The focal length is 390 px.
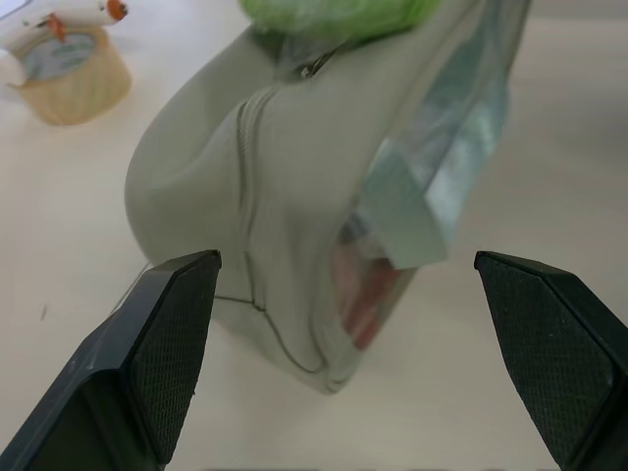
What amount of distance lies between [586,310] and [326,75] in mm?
101

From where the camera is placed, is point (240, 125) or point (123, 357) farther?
point (240, 125)

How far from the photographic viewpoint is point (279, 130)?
0.121m

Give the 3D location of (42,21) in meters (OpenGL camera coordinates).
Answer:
(-0.259, 0.208, -0.365)

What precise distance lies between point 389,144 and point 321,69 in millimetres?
37

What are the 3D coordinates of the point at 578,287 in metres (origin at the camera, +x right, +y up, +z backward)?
(0.051, -0.010, -0.074)

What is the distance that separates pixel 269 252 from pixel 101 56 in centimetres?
35.7

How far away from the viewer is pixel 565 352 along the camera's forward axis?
0.069 m

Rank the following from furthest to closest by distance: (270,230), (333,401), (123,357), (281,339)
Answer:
(333,401) > (281,339) > (270,230) > (123,357)

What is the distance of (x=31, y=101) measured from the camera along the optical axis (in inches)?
14.30

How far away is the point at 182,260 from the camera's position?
9.1 cm

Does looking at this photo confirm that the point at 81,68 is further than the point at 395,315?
Yes

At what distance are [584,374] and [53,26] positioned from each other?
475 millimetres

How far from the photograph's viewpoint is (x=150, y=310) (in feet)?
0.221

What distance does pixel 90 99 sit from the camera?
0.373 meters

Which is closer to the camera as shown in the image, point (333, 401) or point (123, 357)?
point (123, 357)

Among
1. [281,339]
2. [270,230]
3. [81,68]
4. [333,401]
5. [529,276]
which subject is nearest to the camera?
[529,276]

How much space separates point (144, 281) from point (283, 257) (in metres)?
0.049

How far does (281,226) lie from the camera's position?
114mm

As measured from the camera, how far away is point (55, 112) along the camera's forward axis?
0.370m

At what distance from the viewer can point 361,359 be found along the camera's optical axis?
21.6 cm

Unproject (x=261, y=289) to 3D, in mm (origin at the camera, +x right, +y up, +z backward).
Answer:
(-18, -18, -134)

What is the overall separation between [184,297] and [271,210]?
44mm
